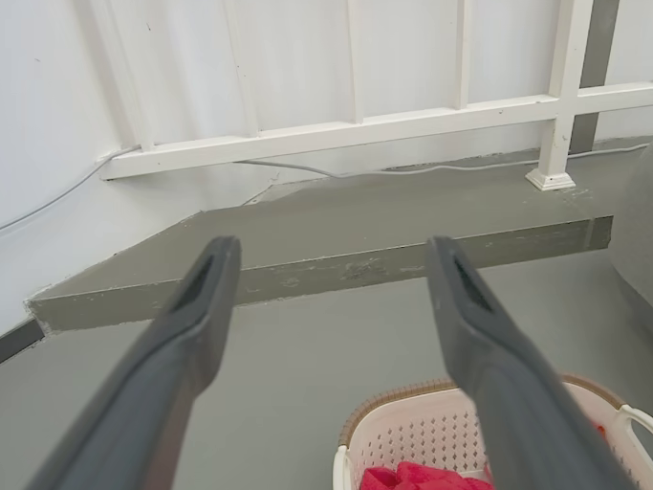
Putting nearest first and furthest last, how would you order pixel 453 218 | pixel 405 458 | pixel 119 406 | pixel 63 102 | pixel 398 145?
pixel 119 406
pixel 405 458
pixel 63 102
pixel 453 218
pixel 398 145

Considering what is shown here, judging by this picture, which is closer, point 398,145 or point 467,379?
point 467,379

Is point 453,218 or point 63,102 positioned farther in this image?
point 453,218

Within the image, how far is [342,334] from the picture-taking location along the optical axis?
0.754 m

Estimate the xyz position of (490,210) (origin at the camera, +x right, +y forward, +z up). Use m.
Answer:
(0.311, 0.886, 0.068)

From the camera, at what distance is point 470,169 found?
103.7cm

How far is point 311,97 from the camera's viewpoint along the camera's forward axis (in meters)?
1.025

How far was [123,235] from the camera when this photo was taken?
0.875 metres

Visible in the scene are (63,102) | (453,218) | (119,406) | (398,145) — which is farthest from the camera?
(398,145)

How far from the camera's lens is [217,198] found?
102.1cm

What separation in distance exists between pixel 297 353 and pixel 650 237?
1.656ft

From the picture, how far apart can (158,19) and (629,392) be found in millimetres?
921

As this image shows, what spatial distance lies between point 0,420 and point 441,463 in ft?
2.034

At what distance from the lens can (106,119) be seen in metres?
0.773

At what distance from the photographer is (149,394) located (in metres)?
0.070

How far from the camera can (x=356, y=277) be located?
0.830m

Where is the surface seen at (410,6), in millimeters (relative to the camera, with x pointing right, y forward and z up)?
(174, 942, 495)

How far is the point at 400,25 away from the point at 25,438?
98.5 centimetres

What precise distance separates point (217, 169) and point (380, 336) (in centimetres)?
50.8

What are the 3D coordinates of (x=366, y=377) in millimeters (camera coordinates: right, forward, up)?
(57, 678, -189)

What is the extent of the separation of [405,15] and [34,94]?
711mm

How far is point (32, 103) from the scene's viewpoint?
26.73 inches

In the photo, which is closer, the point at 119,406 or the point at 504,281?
the point at 119,406
